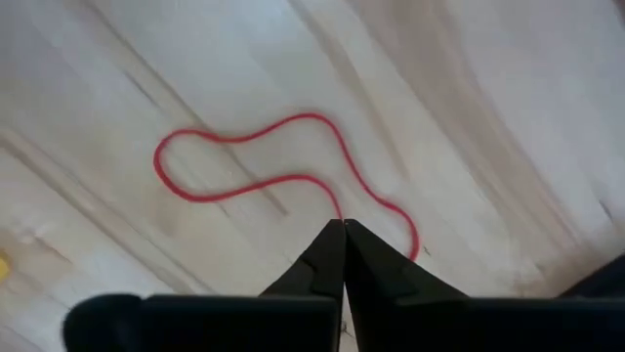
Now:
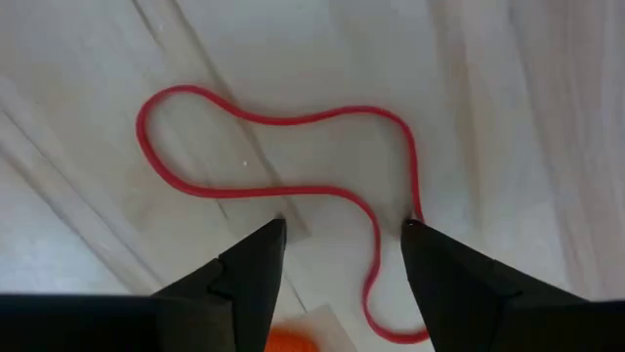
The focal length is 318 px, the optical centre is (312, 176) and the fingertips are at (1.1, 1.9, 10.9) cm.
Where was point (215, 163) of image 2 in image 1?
[210, 177]
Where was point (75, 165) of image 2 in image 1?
[120, 201]
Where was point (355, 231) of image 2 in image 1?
[318, 201]
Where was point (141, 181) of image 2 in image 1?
[163, 201]
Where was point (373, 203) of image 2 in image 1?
[325, 178]
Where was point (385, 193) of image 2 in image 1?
[330, 168]
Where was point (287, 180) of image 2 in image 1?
[261, 177]
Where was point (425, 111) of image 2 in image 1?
[338, 108]
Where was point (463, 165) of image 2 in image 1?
[378, 136]
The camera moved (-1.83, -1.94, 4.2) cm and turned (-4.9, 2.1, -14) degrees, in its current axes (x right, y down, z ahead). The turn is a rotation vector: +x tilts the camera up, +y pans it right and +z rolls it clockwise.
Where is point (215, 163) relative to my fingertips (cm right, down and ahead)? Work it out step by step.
Same point in image 1: (210, 177)
Lens distortion: small
Corrected for the turn = (210, 177) rotated by (4.9, -2.1, 14) degrees = (203, 123)
Parallax in y = 123 − 163 = -40 px
Pixels from centre = 123 − 176 = -53 px
Depth = (focal length × move down − pixels from centre × move ahead) ÷ parallax = (318 × (-1.94) − (-53) × 4.2) ÷ (-40) = (-616.92 − (-222.6)) ÷ (-40) = -394.32 ÷ (-40) = 9.9 cm
Right of the camera = (x − centre x) × depth ÷ focal length = (215 − 312) × 9.9 ÷ 318 = -3.0 cm
Down from the camera = (y − centre y) × depth ÷ focal length = (163 − 176) × 9.9 ÷ 318 = -0.4 cm
From the fingertips = (right, down, depth) − fingertips = (-3.0, -0.4, 9.9) − (1.1, 1.9, 10.9) = (-4.1, -2.3, -1.0) cm
Between the fingers? no
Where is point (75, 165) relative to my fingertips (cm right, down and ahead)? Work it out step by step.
Same point in image 1: (120, 201)
Lens distortion: small
Corrected for the turn = (120, 201) rotated by (4.9, -2.1, 14) degrees = (106, 124)
Parallax in y = 124 − 165 = -41 px
Pixels from centre = 124 − 176 = -52 px
Depth = (focal length × move down − pixels from centre × move ahead) ÷ parallax = (318 × (-1.94) − (-52) × 4.2) ÷ (-41) = (-616.92 − (-218.4)) ÷ (-41) = -398.52 ÷ (-41) = 9.7 cm
Right of the camera = (x − centre x) × depth ÷ focal length = (75 − 312) × 9.7 ÷ 318 = -7.2 cm
Down from the camera = (y − centre y) × depth ÷ focal length = (165 − 176) × 9.7 ÷ 318 = -0.3 cm
From the fingertips = (right, down, depth) − fingertips = (-7.2, -0.3, 9.7) − (1.1, 1.9, 10.9) = (-8.3, -2.2, -1.2) cm
Between the fingers? no
